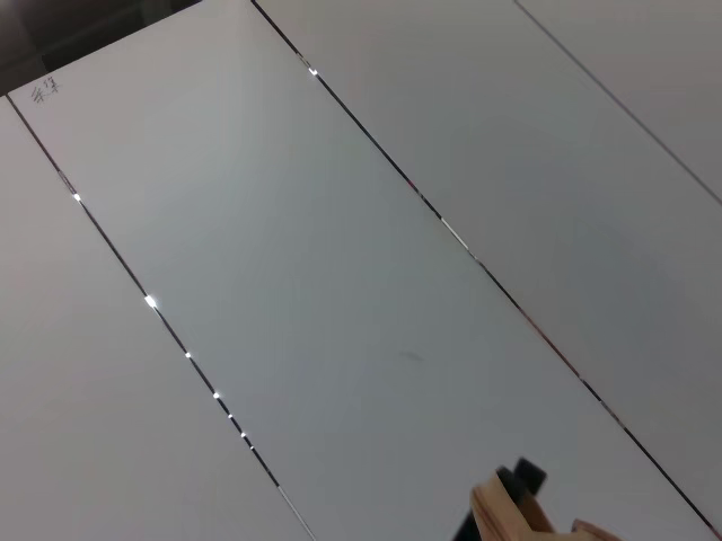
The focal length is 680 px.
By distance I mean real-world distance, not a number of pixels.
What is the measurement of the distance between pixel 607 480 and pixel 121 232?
0.714 metres

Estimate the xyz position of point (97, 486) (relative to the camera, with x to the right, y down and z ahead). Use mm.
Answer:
(-322, 255, 819)

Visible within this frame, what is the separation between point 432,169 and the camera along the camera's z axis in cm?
101.2

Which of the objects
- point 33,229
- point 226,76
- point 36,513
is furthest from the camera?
point 226,76

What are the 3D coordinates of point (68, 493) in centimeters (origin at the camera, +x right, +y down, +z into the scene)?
(-35.5, 26.1, 81.5)

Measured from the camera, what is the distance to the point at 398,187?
99.8cm

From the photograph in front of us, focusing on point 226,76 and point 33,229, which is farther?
point 226,76

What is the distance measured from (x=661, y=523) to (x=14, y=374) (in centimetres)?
82.2

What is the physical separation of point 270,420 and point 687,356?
0.560 meters

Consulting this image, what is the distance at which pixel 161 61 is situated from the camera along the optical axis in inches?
41.05

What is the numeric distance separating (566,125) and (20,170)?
79.7cm

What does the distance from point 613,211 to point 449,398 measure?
0.374 meters

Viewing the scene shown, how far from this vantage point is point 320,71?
1.059m

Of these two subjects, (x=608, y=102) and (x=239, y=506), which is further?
(x=608, y=102)

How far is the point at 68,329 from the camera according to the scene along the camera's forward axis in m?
0.886

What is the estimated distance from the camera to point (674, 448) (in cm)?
87.9

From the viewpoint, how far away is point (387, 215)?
0.980 metres

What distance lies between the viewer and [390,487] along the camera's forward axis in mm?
841

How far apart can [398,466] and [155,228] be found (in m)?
0.458

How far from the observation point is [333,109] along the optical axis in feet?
3.400

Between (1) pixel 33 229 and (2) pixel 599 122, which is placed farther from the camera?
(2) pixel 599 122

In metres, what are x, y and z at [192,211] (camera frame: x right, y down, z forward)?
(-0.247, -0.085, 0.958)

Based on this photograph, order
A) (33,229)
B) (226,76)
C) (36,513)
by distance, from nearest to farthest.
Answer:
(36,513)
(33,229)
(226,76)
